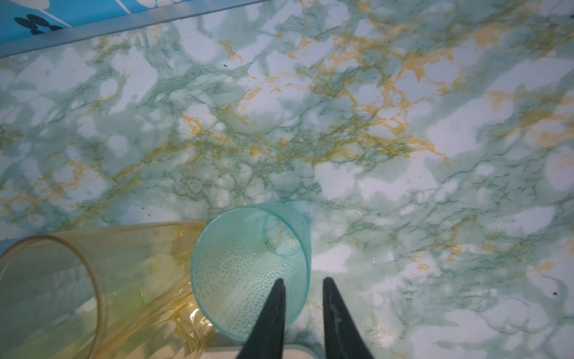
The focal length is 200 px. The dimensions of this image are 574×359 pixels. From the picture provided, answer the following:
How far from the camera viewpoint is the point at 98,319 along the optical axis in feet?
0.357

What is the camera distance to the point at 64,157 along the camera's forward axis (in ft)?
0.915

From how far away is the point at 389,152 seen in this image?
0.230 m

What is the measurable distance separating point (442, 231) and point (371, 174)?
0.094 meters

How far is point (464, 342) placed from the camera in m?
0.215

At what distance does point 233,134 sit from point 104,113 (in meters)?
0.188

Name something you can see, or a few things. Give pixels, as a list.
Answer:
- tall teal glass (248, 264)
- amber glass (93, 280)

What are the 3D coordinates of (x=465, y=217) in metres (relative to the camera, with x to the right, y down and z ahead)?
(0.176, 0.044, 0.219)

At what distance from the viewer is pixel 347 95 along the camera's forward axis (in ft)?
0.781

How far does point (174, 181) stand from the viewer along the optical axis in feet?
0.850

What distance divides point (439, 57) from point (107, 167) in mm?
436

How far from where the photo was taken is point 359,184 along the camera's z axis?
0.764 ft

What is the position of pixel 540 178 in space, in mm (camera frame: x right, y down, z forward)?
(251, 5, 213)

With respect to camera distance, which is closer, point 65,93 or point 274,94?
point 274,94

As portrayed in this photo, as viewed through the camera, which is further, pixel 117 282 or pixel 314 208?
pixel 314 208

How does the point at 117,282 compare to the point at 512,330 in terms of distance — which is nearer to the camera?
the point at 117,282

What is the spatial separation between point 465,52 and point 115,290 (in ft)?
1.201

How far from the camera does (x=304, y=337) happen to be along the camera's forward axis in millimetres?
233
